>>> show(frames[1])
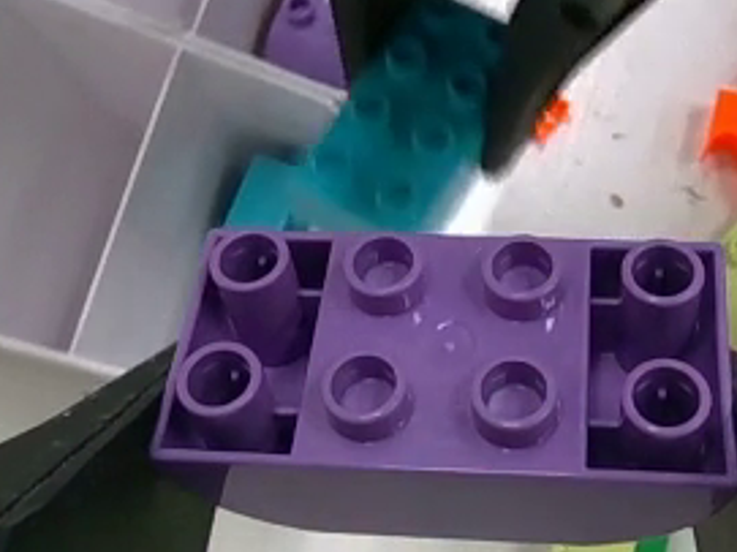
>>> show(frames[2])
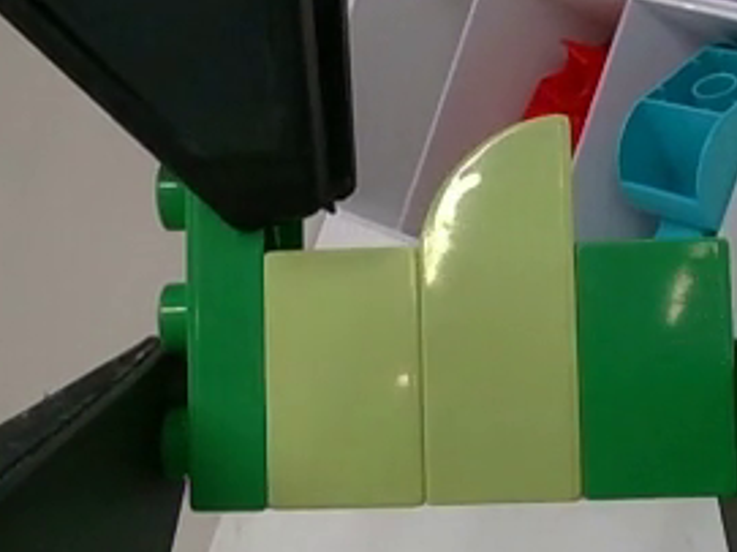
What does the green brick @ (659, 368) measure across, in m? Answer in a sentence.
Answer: A grasp on the green brick @ (659, 368) requires a jaw opening of about 0.018 m.
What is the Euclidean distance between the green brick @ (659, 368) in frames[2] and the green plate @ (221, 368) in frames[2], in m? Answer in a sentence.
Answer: Measured in 3D, the distance from the green brick @ (659, 368) in frames[2] to the green plate @ (221, 368) in frames[2] is 0.052 m.
